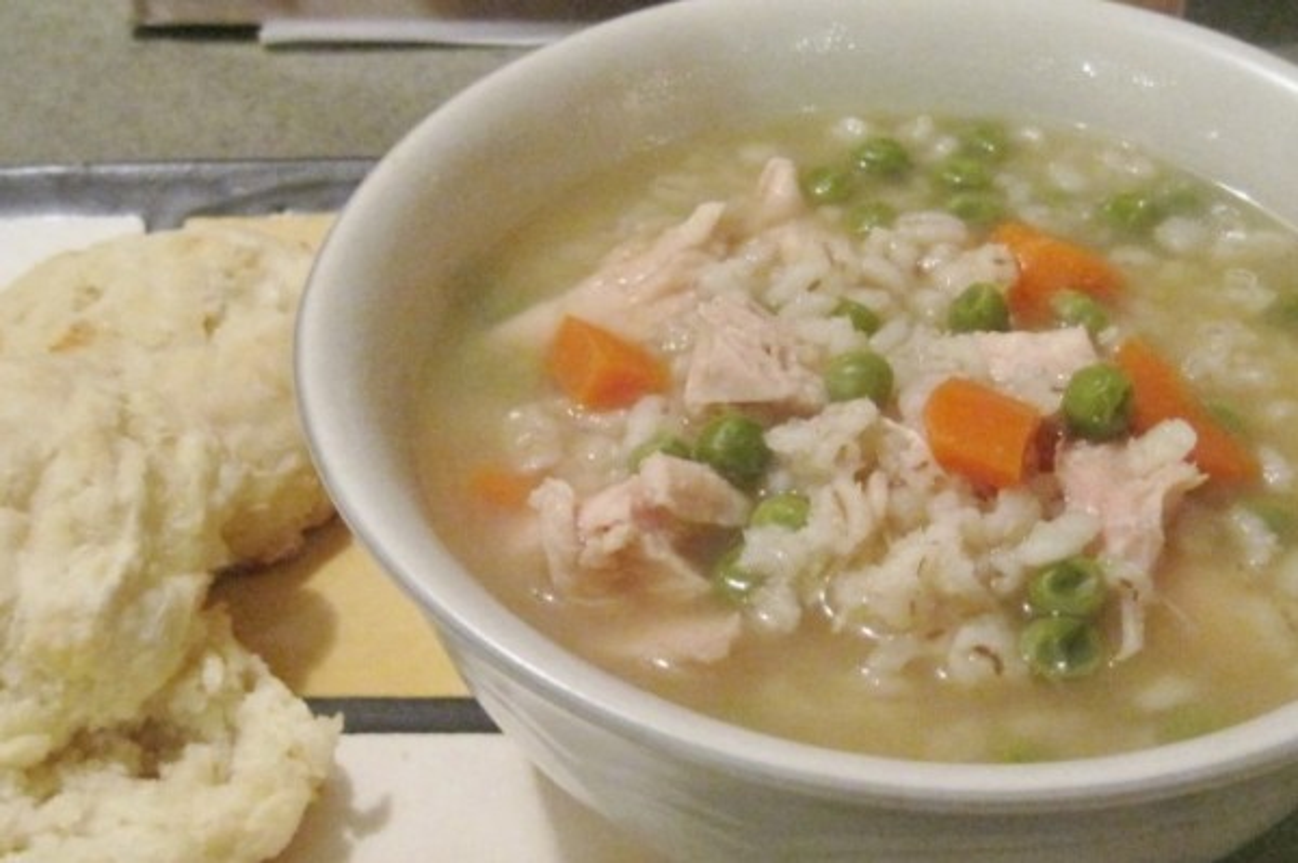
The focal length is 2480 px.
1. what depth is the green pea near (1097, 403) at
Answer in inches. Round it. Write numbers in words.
ten inches
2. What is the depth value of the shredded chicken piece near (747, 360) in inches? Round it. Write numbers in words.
ten inches
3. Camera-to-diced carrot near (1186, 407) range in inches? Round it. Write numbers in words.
eleven inches
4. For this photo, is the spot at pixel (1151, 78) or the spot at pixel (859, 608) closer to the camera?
the spot at pixel (859, 608)
